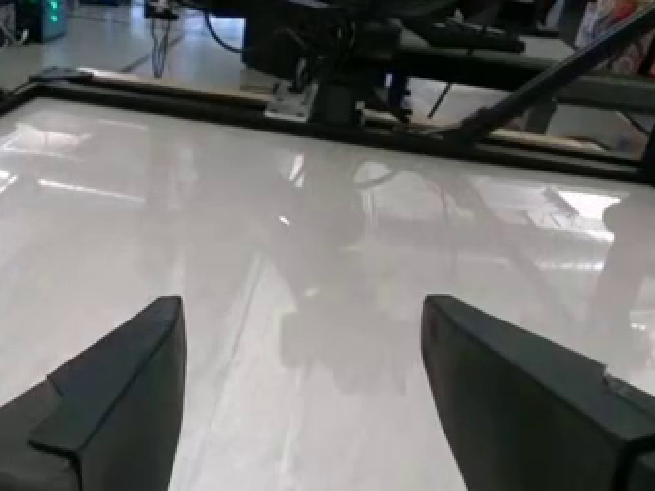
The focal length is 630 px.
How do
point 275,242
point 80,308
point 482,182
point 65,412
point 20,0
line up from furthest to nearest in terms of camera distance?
point 20,0 > point 482,182 > point 275,242 > point 80,308 > point 65,412

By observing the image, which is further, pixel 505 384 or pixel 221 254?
pixel 221 254

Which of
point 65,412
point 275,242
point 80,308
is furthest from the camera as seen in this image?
point 275,242

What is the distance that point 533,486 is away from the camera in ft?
0.255

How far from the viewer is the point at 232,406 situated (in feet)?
1.092

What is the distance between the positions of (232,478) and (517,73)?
3.407ft

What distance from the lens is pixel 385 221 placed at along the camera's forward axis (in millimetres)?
576

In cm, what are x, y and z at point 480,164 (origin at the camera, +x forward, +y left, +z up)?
(75.9, -17.4, 9.5)

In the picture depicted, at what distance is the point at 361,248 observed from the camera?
0.522m

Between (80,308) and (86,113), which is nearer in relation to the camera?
(80,308)

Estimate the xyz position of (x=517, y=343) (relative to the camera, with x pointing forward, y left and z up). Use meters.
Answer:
(0.089, -0.025, -0.013)

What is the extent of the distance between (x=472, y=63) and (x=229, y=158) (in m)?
0.646

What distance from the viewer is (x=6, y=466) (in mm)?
52

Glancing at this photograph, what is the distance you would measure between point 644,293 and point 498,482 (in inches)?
19.48

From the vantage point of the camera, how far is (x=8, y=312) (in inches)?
14.33

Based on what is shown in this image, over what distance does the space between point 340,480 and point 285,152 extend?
44.6 cm

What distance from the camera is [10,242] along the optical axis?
435 millimetres

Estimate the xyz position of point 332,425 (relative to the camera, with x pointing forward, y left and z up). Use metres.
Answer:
(0.335, -0.001, -0.094)

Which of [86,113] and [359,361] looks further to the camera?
[86,113]

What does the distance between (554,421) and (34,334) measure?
0.341 m

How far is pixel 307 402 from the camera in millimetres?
347

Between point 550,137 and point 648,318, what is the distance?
412 millimetres

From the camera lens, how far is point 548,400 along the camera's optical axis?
0.244 ft
